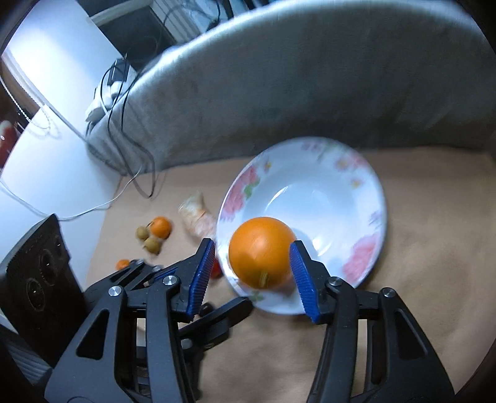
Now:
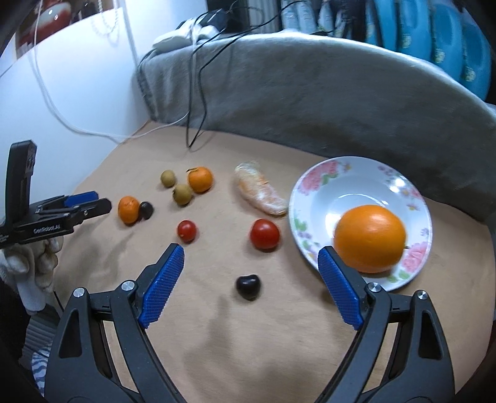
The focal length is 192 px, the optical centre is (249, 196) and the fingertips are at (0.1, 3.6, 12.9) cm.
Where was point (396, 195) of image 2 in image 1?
[333, 172]
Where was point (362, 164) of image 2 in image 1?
[284, 153]
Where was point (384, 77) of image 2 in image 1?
[255, 50]
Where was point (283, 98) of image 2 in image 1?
[189, 125]
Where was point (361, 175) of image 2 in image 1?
[287, 165]
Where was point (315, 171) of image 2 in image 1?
[235, 188]
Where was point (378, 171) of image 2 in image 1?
[304, 152]
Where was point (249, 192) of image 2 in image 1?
[189, 230]
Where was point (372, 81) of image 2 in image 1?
[246, 64]
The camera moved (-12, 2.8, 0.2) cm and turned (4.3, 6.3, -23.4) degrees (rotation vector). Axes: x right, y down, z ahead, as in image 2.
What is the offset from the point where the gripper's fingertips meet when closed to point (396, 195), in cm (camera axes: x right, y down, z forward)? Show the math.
In image 1: (333, 172)
Lens distortion: too large to triangulate
Depth by eye ≈ 19.5 cm
Right of the camera ≈ 19.0 cm
Down from the camera ≈ -0.1 cm
Offset = (right, down, depth) - fingertips = (19.0, -0.1, 19.5) - (0.1, 3.6, 12.9) = (18.9, -3.7, 6.6) cm
If I closed now, would that point be between the fingertips? no
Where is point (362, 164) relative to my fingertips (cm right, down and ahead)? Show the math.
In image 1: (284, 153)
Lens distortion: too large to triangulate
Depth by eye ≈ 22.6 cm
Right of the camera ≈ 15.5 cm
Down from the camera ≈ -4.3 cm
Offset = (right, down, depth) - fingertips = (15.5, -4.3, 22.6) - (0.1, 3.6, 12.9) = (15.4, -7.9, 9.7) cm
If I closed now, would that point be between the fingertips? no
